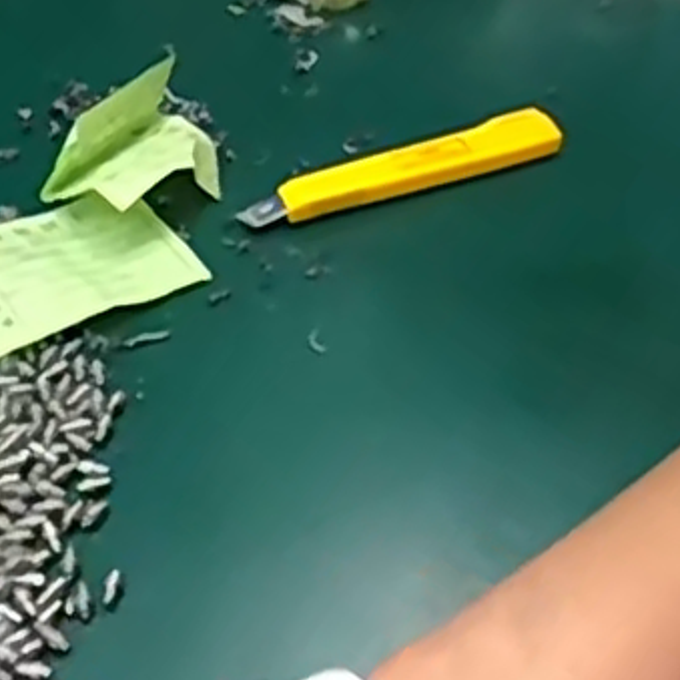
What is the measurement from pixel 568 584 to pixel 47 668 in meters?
0.14

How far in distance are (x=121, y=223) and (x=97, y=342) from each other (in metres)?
0.06

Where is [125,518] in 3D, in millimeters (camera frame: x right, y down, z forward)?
(-63, 52, 357)

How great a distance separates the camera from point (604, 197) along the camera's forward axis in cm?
49.1

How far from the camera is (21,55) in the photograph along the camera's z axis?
68.2 centimetres

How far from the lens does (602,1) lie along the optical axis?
0.56 meters

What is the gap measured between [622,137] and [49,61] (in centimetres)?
33.9

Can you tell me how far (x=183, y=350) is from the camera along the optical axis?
1.317ft

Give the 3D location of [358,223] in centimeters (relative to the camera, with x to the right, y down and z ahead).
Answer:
(0.7, -4.3, 43.8)

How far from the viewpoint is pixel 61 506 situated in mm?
358

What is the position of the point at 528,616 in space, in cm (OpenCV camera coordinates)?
(4.0, 5.9, 25.7)

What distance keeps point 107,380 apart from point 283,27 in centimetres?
21.1

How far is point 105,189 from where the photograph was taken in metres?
0.42

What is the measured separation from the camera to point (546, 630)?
254mm

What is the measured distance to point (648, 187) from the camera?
50.1 cm

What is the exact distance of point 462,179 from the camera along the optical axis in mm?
462
